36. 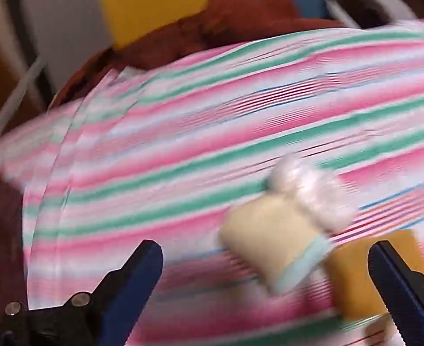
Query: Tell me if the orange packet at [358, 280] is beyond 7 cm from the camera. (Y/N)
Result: Y.
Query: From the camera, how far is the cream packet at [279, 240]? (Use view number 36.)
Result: About 17.6 cm.
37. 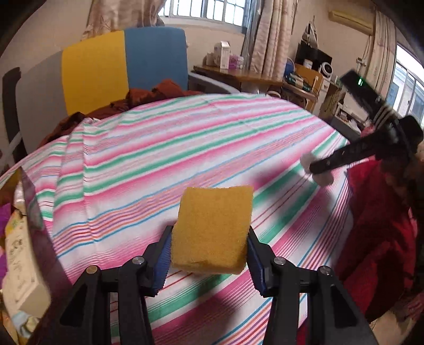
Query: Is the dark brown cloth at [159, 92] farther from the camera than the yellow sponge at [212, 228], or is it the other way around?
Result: The dark brown cloth.
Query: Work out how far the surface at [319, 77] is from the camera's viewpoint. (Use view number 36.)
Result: About 30.5 cm.
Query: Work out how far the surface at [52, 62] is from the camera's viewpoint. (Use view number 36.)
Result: About 91.6 cm.
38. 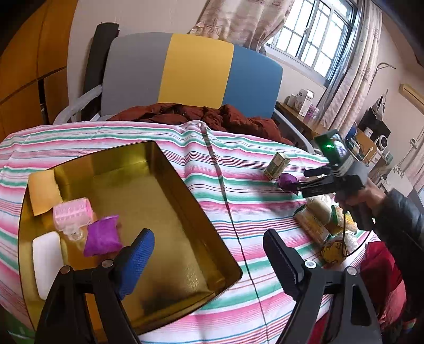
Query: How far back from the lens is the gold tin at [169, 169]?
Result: About 25.7 cm.
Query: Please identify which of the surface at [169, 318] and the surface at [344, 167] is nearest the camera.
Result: The surface at [169, 318].
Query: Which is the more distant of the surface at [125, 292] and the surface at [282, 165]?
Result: The surface at [282, 165].
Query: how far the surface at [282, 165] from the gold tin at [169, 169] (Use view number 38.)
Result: About 25.8 cm.
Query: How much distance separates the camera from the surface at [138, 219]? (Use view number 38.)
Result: About 23.2 cm.
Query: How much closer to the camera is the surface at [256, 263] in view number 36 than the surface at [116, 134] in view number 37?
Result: 11.2 cm.
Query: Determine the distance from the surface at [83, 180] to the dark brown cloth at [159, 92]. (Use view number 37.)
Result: About 37.2 cm.
